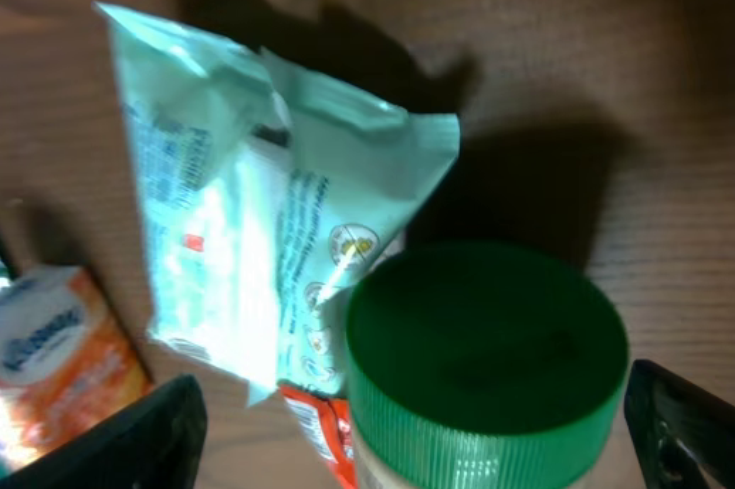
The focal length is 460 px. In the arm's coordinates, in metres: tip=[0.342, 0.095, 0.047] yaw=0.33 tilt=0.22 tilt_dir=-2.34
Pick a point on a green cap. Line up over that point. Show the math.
Green cap: at (485, 335)
Going straight down, the gripper lands at: (403, 409)
Error right in the image ≈ 0.016 m
Error up in the image ≈ 0.008 m
Image right, in the arm's axes = (cos(yaw), sin(yaw)) = (cos(0.33), sin(0.33)) = (0.946, 0.324)
Image up, in the arm's axes = (-sin(yaw), cos(yaw)) = (-0.324, 0.946)
Move = error right × image right + error up × image up = 0.016 × (0.946, 0.324) + 0.008 × (-0.324, 0.946) = (0.013, 0.013) m
Goal = tip + move = (0.342, 0.095) + (0.013, 0.013) = (0.355, 0.108) m
Distance to move = √(0.013² + 0.013²) = 0.018 m
Lined up already (within 0.02 m)? 0.018 < 0.02, so yes
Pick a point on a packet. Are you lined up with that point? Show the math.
Packet: at (50, 374)
Going straight down, the gripper lands at: (403, 409)
Error right in the image ≈ -0.136 m
Error up in the image ≈ -0.049 m (measured parallel to the ground, though from here the point appears above the landing spot)
Image right, in the arm's axes = (cos(yaw), sin(yaw)) = (cos(0.33), sin(0.33)) = (0.946, 0.324)
Image up, in the arm's axes = (-sin(yaw), cos(yaw)) = (-0.324, 0.946)
Move = error right × image right + error up × image up = -0.136 × (0.946, 0.324) + (-0.049) × (-0.324, 0.946) = (-0.113, -0.090) m
Goal = tip + move = (0.342, 0.095) + (-0.113, -0.090) = (0.229, 0.005) m
Distance to move = √((-0.113)² + (-0.090)²) = 0.144 m
Lined up (within 0.02 m)? 0.144 ≥ 0.02, so no
